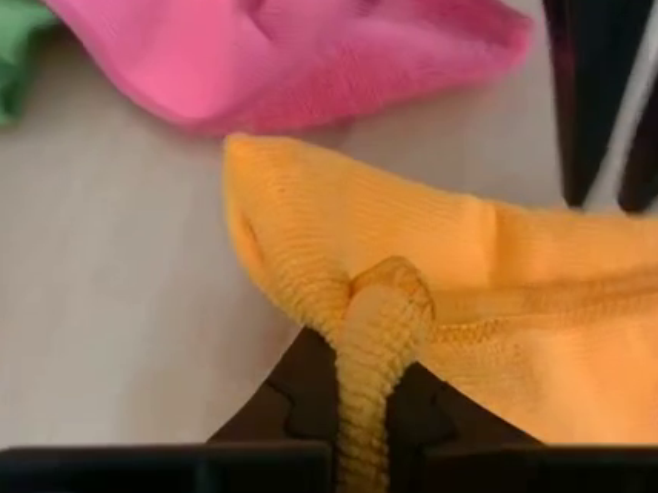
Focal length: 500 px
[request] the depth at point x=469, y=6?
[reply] That's 7.2 inches.
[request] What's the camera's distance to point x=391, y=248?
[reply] That's 5.3 inches.
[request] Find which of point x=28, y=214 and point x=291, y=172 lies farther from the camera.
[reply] The more distant is point x=28, y=214.
